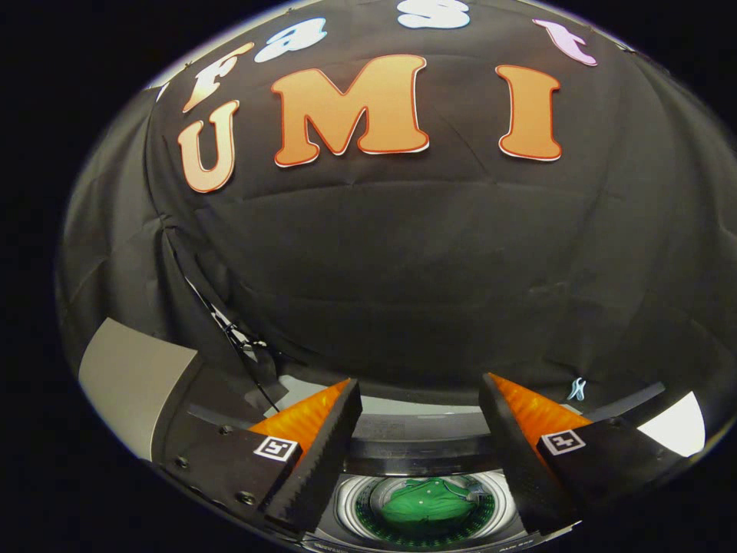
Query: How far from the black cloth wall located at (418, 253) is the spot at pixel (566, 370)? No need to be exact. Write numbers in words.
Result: nine hundred ten millimetres
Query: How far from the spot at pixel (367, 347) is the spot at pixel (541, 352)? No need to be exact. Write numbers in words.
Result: six hundred sixty-four millimetres
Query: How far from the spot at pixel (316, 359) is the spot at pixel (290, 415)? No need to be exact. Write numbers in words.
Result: one thousand twenty-nine millimetres
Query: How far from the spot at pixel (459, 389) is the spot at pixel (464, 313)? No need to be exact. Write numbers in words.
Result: five hundred four millimetres
